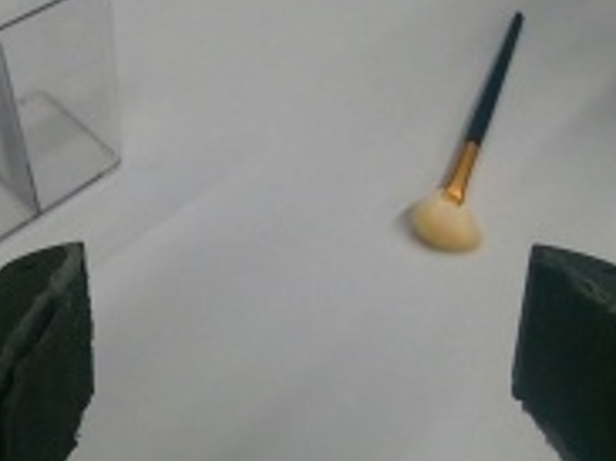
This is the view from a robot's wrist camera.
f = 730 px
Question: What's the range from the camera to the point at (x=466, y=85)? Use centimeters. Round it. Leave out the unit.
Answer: 35

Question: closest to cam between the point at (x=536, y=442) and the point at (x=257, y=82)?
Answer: point at (x=536, y=442)

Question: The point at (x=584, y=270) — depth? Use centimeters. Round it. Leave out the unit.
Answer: 9

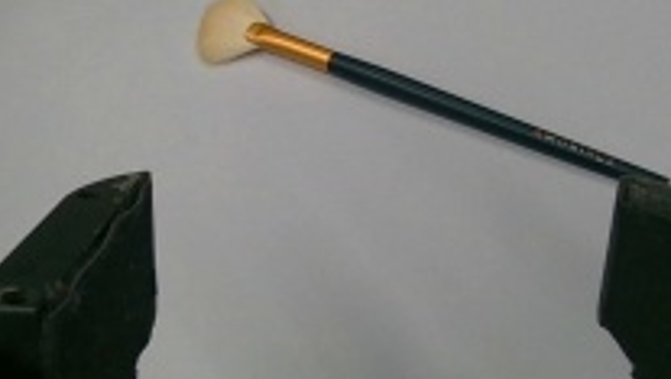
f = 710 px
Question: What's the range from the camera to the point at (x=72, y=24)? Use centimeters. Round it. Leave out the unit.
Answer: 27

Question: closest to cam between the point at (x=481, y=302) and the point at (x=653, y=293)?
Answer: point at (x=653, y=293)

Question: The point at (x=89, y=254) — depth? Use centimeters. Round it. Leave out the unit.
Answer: 8

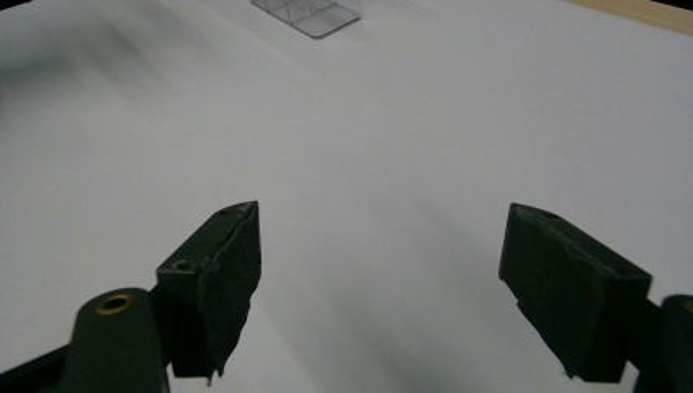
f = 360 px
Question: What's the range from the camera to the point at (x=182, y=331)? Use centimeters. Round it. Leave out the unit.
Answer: 7

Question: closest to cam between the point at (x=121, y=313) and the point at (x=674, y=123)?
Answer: point at (x=121, y=313)

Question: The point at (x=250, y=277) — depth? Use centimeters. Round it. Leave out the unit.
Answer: 9

